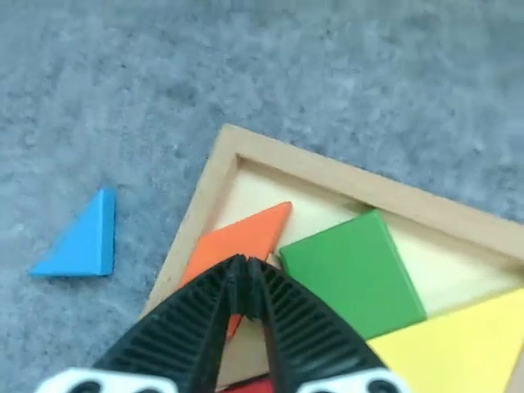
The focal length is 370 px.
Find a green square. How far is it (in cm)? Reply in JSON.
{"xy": [352, 273], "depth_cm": 11.4}
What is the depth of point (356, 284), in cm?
11.3
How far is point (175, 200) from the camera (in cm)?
14.3
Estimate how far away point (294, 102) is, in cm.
13.7
